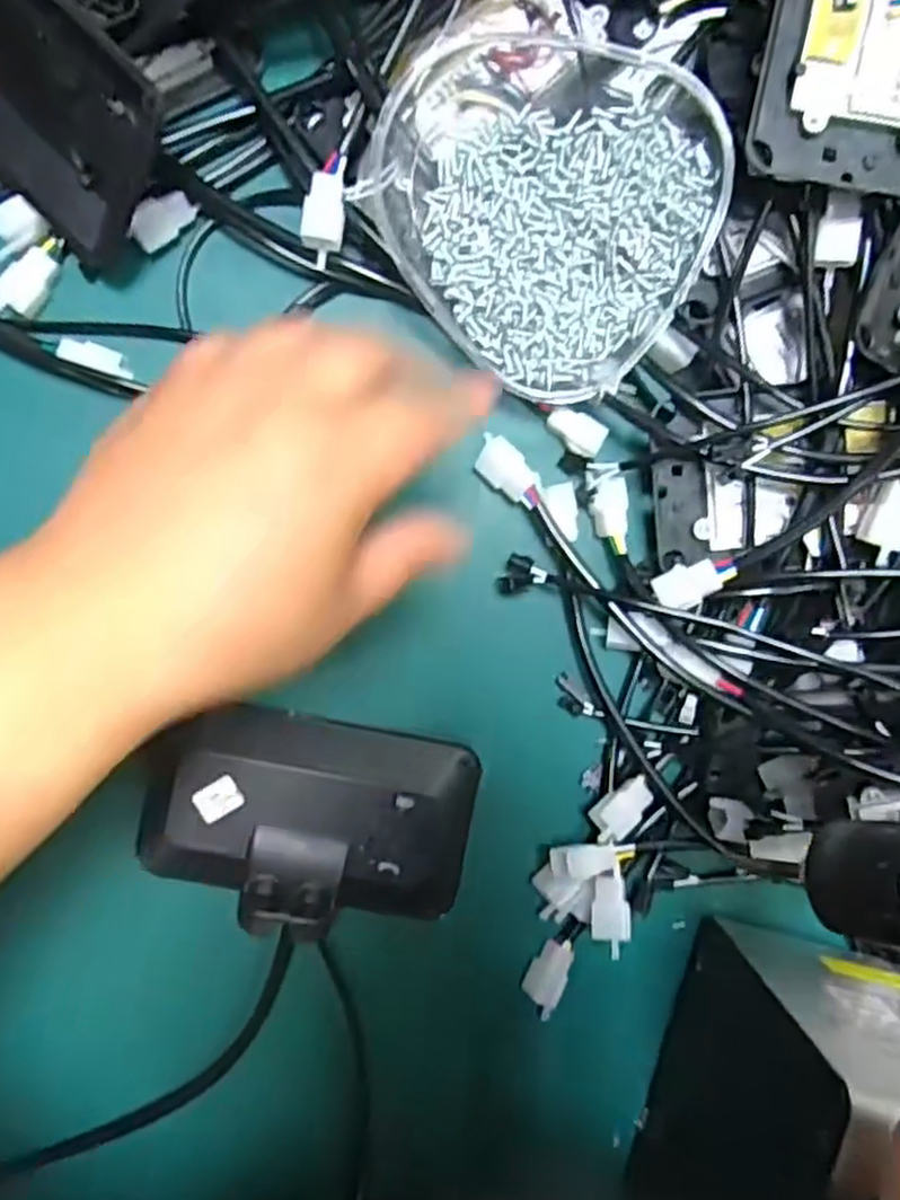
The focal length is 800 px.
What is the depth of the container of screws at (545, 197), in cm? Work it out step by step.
Opposite edges: (360, 176), (733, 176)
True size ≈ 16.7 cm
Size in pixels = 733 - 360 = 373 px
Depth = focal length * true size / size in pixels = 800 * 16.7 / 373 = 35.8 cm
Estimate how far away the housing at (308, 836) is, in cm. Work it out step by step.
Opposite edges: (139, 821), (471, 821)
True size ≈ 15.9 cm
Size in pixels = 471 - 139 = 332 px
Depth = focal length * true size / size in pixels = 800 * 15.9 / 332 = 38.3 cm
